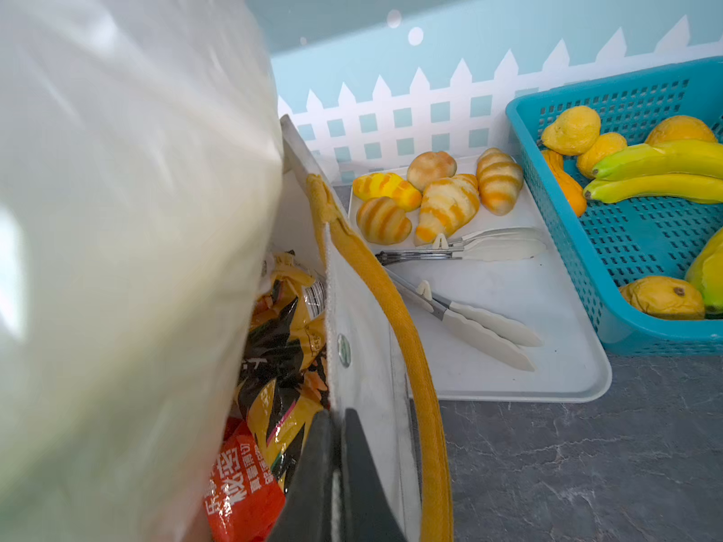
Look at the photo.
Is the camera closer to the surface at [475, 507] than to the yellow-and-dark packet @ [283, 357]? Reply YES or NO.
NO

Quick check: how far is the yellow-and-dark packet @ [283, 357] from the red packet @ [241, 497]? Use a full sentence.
The segment joining the yellow-and-dark packet @ [283, 357] and the red packet @ [241, 497] has a length of 94 millimeters.

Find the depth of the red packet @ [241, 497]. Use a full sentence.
The red packet @ [241, 497] sits 215 millimeters from the camera.

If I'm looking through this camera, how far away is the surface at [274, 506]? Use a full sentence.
The surface at [274, 506] appears at a camera distance of 218 millimeters.

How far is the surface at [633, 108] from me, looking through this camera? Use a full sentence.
The camera depth at the surface at [633, 108] is 431 millimeters.

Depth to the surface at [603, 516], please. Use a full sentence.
Relative to the camera, the surface at [603, 516] sits at a depth of 252 millimeters.

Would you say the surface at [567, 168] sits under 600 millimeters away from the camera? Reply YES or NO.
YES

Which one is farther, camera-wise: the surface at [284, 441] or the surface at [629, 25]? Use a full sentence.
In terms of distance to the camera, between the surface at [284, 441] and the surface at [629, 25] the larger belongs to the surface at [629, 25].

